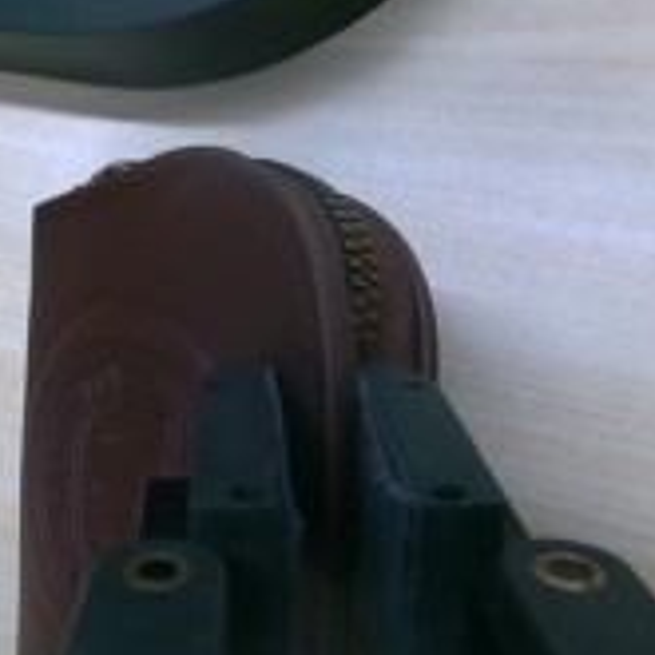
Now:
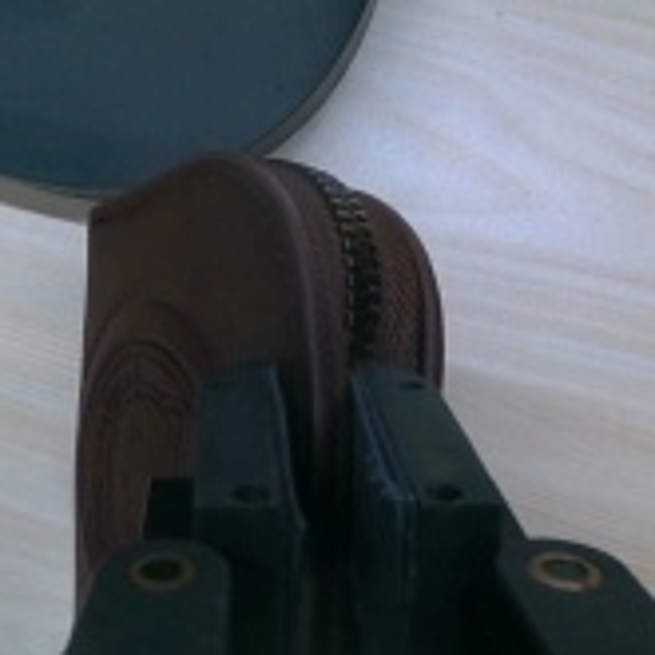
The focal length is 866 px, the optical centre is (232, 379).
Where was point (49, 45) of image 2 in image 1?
out of view
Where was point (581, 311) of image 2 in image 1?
out of view
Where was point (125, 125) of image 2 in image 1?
out of view
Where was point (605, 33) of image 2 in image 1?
out of view
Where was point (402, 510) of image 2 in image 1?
on the gripper
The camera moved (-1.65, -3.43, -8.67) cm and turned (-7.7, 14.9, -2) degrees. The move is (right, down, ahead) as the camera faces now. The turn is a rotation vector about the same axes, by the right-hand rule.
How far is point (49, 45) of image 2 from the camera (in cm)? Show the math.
In image 1: out of view, so can't triangulate
Estimated depth ≈ 24.7 cm
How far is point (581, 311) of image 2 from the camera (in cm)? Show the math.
In image 1: out of view, so can't triangulate
Estimated depth ≈ 24.3 cm
